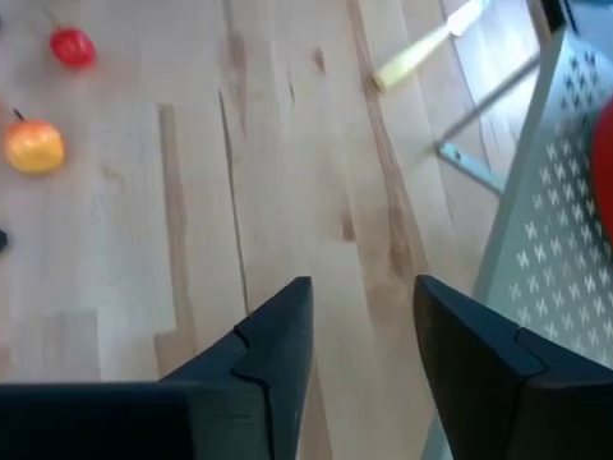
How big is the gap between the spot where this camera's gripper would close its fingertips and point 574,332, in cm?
13.0

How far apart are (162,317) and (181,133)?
0.413ft

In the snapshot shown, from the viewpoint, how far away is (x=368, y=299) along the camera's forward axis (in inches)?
11.92

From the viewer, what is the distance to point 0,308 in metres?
0.244

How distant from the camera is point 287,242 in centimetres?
29.8

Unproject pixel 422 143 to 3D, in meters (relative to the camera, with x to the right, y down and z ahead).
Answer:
(0.099, -0.074, 0.350)

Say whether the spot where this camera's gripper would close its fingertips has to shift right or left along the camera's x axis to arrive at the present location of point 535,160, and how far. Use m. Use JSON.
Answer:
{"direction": "right", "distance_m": 0.097}

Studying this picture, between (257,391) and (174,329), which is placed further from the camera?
(174,329)

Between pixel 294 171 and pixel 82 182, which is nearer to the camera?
pixel 82 182

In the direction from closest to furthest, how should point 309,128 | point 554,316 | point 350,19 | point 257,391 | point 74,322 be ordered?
point 257,391 < point 554,316 < point 74,322 < point 309,128 < point 350,19

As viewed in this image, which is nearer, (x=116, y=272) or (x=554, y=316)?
(x=554, y=316)

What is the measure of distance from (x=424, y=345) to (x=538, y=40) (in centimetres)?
45.6

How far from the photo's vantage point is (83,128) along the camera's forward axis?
28.0cm

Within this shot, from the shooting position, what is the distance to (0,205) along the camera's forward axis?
10.11 inches

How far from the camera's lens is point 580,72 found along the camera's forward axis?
8.85 inches

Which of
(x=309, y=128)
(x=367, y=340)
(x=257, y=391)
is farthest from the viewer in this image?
(x=309, y=128)

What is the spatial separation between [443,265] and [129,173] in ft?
0.785

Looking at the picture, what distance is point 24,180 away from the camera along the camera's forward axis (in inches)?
10.37

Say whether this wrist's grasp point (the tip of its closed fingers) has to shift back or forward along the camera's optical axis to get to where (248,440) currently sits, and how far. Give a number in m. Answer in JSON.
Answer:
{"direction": "back", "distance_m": 0.056}

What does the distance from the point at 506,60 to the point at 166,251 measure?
36.7cm

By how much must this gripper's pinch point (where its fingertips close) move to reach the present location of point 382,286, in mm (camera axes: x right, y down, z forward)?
(39, 24, 200)

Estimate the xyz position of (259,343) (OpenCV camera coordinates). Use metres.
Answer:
(-0.008, 0.019, 0.070)

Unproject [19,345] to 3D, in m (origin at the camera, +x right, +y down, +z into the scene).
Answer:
(-0.160, 0.065, 0.242)

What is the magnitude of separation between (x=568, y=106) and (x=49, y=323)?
1.039 ft

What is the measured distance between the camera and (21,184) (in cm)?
26.2

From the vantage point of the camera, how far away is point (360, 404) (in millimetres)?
283

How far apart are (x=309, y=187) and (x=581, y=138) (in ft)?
0.581
